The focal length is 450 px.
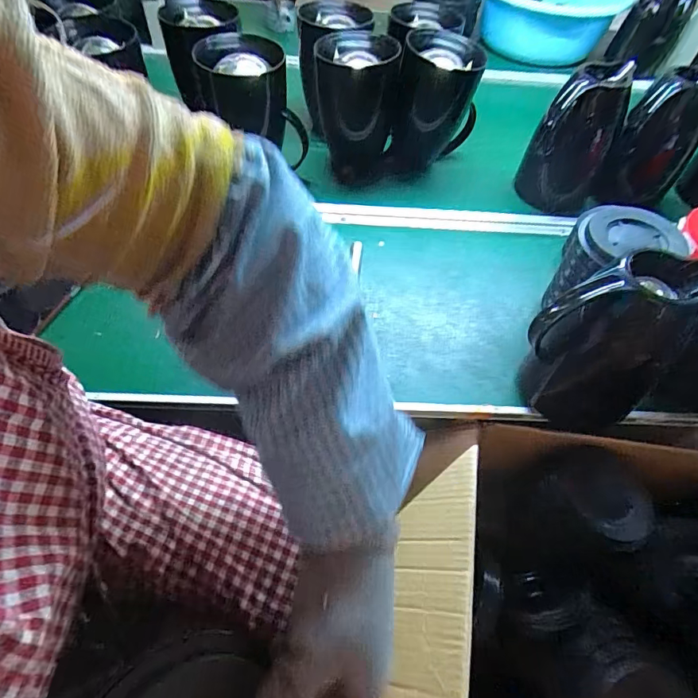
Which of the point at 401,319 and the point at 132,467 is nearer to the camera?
the point at 132,467

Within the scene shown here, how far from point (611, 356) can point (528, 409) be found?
0.364 ft

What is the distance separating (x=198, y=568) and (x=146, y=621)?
0.146 feet

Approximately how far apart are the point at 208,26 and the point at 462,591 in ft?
2.90

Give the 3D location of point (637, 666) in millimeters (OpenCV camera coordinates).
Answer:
(274, 302, 426)

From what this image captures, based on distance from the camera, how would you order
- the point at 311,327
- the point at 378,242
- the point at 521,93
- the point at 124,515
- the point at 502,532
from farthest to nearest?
1. the point at 521,93
2. the point at 378,242
3. the point at 502,532
4. the point at 124,515
5. the point at 311,327

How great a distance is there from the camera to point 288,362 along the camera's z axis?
9.50 inches

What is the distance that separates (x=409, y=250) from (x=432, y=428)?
284 millimetres

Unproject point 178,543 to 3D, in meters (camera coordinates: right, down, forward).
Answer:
(-0.125, 0.143, 0.329)

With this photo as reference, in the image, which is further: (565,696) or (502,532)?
(502,532)

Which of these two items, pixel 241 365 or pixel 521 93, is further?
pixel 521 93

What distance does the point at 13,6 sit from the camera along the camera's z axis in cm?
16.9

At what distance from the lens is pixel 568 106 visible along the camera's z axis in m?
0.68

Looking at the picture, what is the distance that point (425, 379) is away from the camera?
562 mm

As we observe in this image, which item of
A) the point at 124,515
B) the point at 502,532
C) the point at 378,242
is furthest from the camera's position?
the point at 378,242

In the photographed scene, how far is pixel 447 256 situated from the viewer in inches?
27.58

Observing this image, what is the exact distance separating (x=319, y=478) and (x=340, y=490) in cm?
1.3

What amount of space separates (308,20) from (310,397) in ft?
2.55

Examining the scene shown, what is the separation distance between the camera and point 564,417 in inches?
21.50

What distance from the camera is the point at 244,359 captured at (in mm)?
248

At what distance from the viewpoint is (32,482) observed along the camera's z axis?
0.21 m

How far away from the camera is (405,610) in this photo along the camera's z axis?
1.552 ft

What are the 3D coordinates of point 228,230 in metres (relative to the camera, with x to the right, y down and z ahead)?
(-0.061, -0.060, 0.228)
